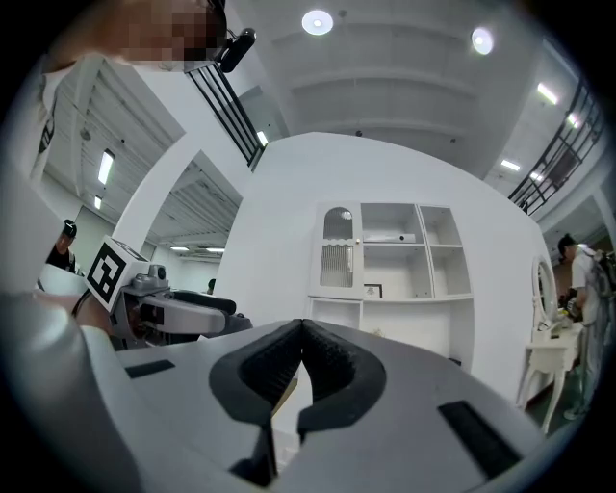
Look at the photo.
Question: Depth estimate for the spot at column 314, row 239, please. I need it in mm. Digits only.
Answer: 900

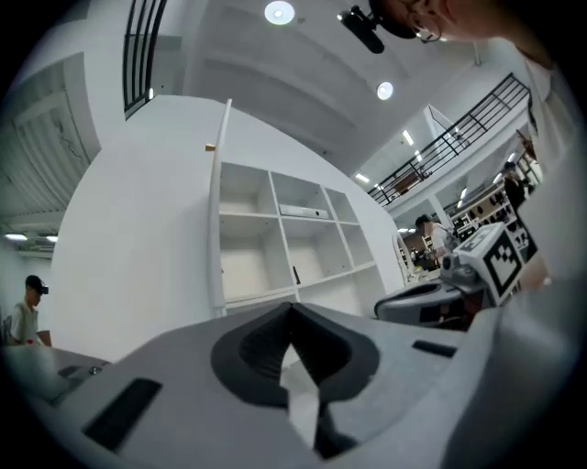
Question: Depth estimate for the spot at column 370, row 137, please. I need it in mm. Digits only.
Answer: 4420

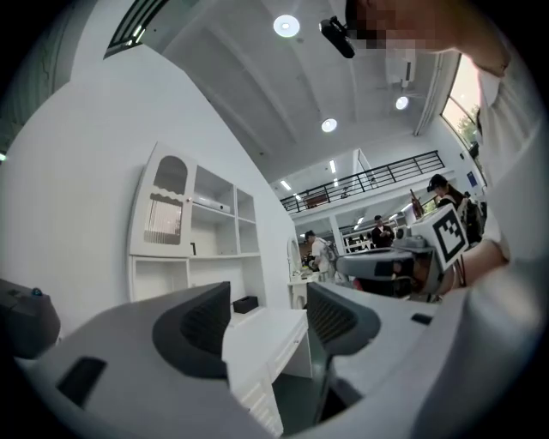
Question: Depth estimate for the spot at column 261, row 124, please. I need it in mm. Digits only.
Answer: 4457

